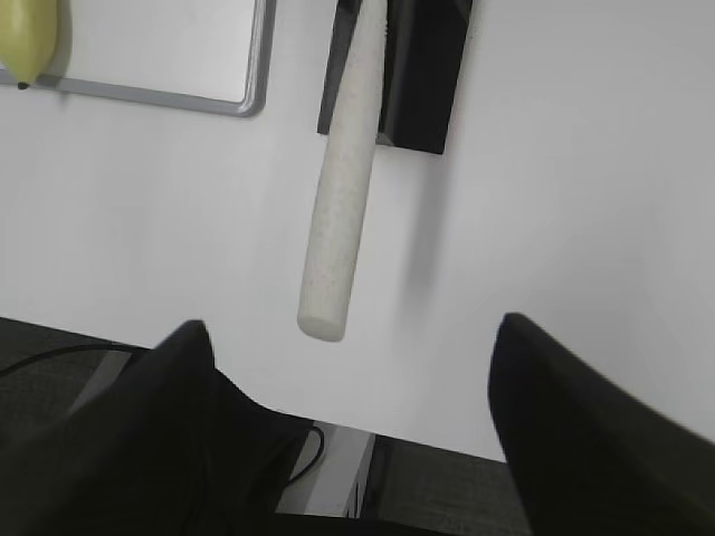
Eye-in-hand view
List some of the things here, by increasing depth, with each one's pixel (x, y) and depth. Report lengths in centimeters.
1. white cylindrical stick: [333, 246]; 19.5 cm
2. yellow banana: [28, 28]; 31.5 cm
3. black box: [427, 38]; 32.0 cm
4. white tray: [209, 56]; 33.4 cm

